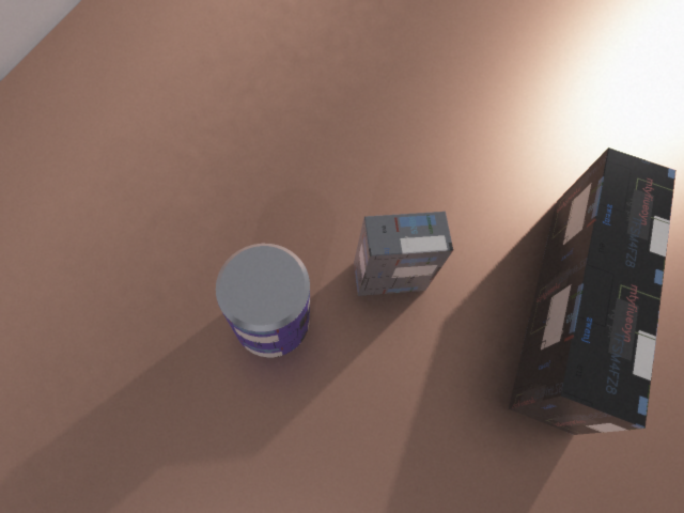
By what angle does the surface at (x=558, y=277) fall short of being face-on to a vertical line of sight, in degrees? 90
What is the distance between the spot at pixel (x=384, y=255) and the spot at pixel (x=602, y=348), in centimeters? 19
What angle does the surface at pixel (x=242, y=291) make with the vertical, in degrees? 90
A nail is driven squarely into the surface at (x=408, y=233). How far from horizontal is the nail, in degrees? 90
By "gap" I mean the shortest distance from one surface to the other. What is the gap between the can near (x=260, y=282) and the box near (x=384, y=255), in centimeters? 5
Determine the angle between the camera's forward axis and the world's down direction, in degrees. 23
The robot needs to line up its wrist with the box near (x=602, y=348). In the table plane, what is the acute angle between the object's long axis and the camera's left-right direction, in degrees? 69
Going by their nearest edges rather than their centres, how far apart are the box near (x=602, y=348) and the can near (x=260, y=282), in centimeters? 21
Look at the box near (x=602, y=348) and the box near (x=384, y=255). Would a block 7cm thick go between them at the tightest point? yes
